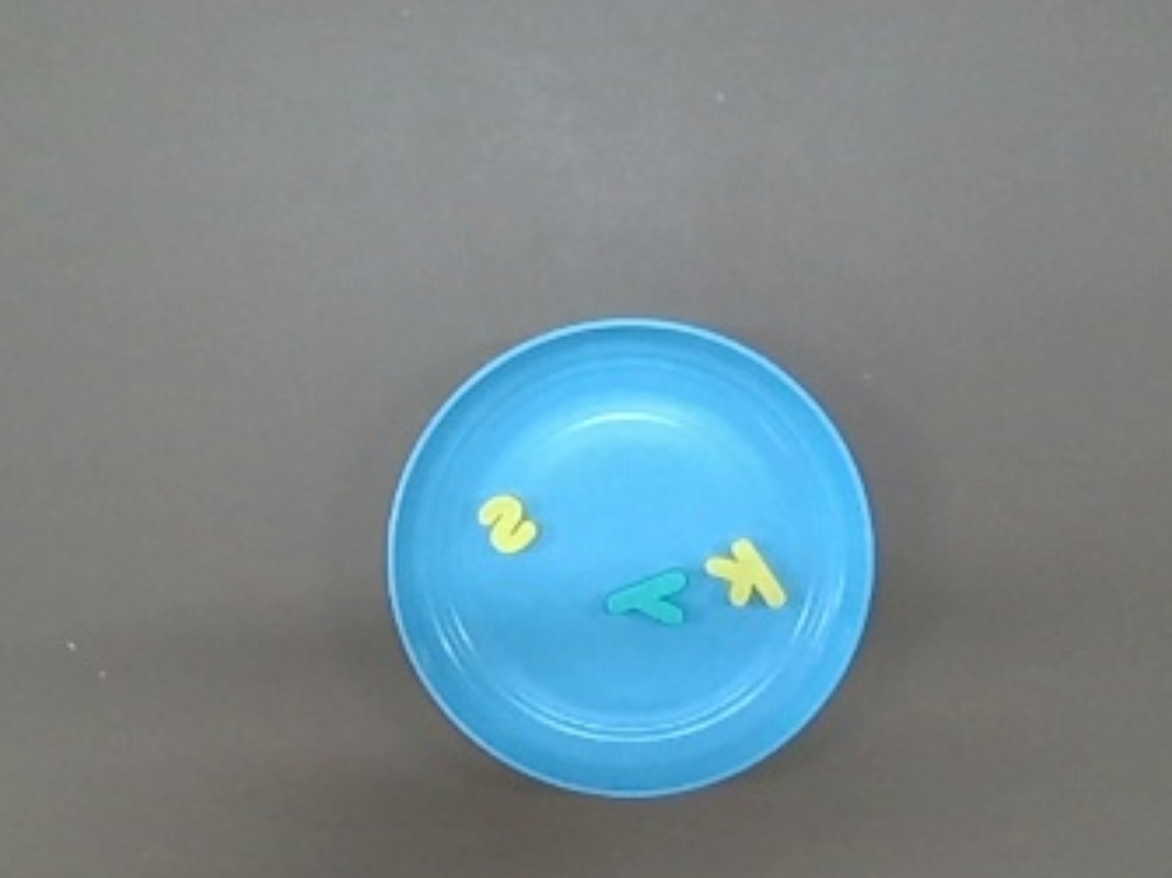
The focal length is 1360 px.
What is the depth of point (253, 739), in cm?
59.0
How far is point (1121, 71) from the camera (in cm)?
55.0
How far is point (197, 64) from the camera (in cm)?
55.7
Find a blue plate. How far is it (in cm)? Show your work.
Location: (634, 561)
Opposite edges: (390, 557), (872, 557)
Size in the image = 872 - 390 = 482 px
Actual size ≈ 19.6 cm
Distance = focal length * actual size / size in the image = 1360 * 19.6 / 482 = 55.3 cm
